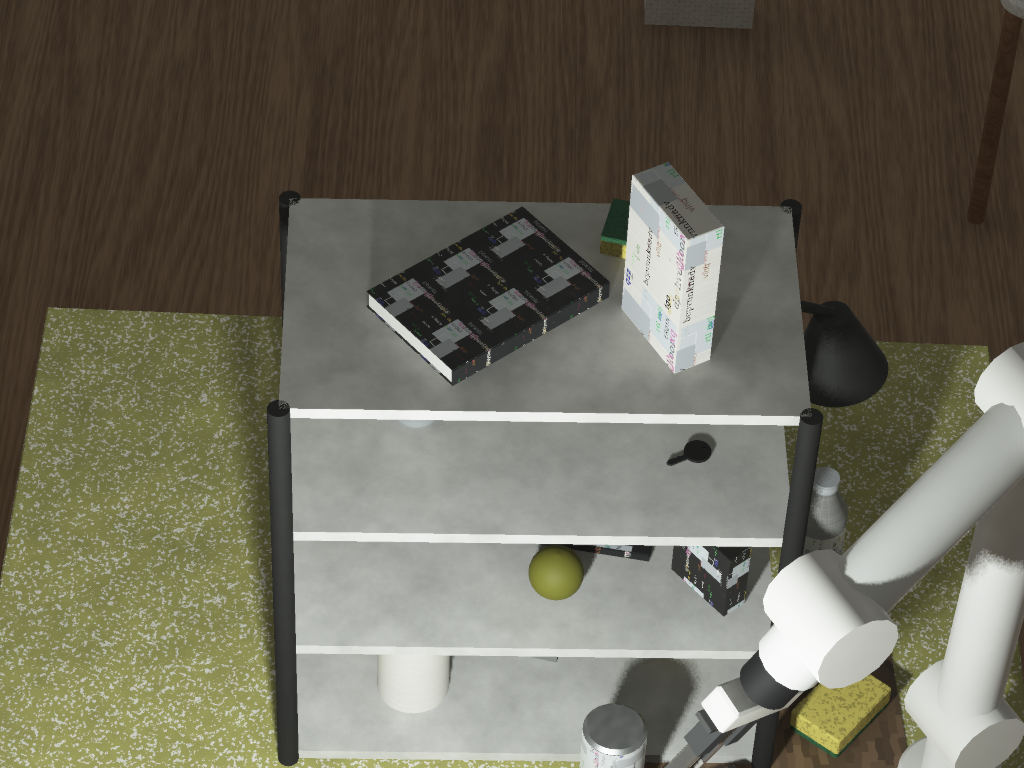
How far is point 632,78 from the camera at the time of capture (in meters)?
5.403

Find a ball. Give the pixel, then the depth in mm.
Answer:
(556, 572), 3322 mm

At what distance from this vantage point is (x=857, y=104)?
537.7 centimetres

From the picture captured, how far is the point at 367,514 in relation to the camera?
3.201 meters

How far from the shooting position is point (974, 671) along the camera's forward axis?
324.5cm

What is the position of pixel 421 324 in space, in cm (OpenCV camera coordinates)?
(-8.6, -5.6, 310.7)

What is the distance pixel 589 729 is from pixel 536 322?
467 mm

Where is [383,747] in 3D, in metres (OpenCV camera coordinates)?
(-0.135, 0.381, 3.444)

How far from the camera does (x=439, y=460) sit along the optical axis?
3.253 m

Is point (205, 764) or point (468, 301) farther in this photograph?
point (205, 764)

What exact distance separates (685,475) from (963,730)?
38.3 cm

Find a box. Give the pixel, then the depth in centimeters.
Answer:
[672, 267], 302.3 centimeters

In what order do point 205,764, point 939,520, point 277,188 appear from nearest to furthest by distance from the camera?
point 939,520, point 205,764, point 277,188

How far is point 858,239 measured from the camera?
5158 mm

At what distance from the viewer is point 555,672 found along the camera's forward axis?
352.0 centimetres

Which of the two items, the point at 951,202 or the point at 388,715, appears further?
the point at 951,202

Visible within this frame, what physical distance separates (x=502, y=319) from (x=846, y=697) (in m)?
0.653

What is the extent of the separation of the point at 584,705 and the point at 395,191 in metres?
1.845

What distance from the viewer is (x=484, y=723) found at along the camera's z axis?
3470 mm
